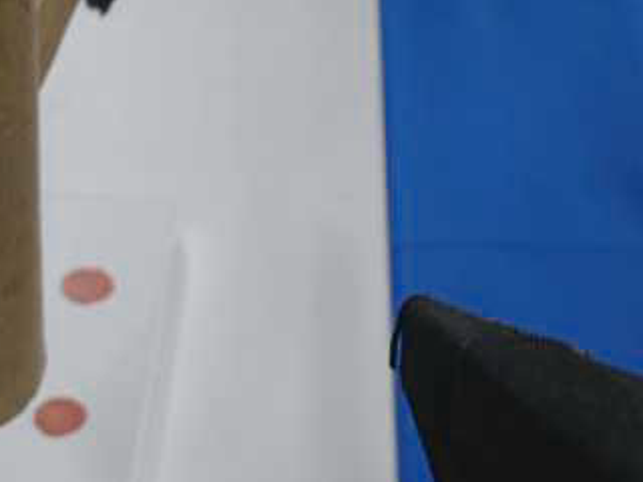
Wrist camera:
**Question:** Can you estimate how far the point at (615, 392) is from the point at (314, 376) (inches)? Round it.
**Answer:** 13 in

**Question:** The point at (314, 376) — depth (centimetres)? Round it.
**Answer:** 45 cm

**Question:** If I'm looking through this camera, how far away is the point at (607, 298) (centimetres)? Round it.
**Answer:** 49 cm

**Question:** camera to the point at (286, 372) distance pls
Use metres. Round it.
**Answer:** 0.45 m

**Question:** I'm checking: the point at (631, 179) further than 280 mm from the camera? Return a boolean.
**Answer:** true

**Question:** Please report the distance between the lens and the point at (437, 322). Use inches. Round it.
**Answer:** 6 in

